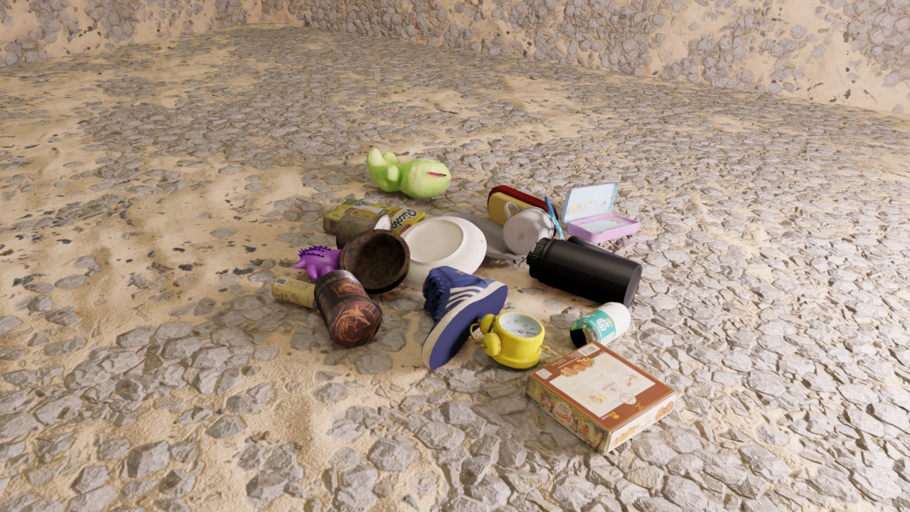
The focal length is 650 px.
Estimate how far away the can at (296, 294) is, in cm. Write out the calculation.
Edge pixels: (271, 286), (314, 297)
Actual size parallel to the image plane: about 7.3 cm
Apparent size = sqrt((314 - 271)^2 + (297 - 286)^2) = 44 px
Depth = focal length * actual size / apparent size = 650 * 7.3 / 44 = 107.8 cm
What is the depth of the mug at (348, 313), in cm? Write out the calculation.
Edge pixels: (332, 271), (364, 343)
Actual size parallel to the image plane: about 12.4 cm
Apparent size = sqrt((364 - 332)^2 + (343 - 271)^2) = 79 px
Depth = focal length * actual size / apparent size = 650 * 12.4 / 79 = 102.0 cm
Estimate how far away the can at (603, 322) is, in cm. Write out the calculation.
Edge pixels: (572, 342), (628, 310)
Actual size parallel to the image plane: about 10.1 cm
Apparent size = sqrt((628 - 572)^2 + (342 - 310)^2) = 64 px
Depth = focal length * actual size / apparent size = 650 * 10.1 / 64 = 102.6 cm
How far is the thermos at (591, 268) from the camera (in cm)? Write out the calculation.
Edge pixels: (528, 252), (636, 291)
Actual size parallel to the image plane: about 20.1 cm
Apparent size = sqrt((636 - 528)^2 + (291 - 252)^2) = 115 px
Depth = focal length * actual size / apparent size = 650 * 20.1 / 115 = 113.6 cm
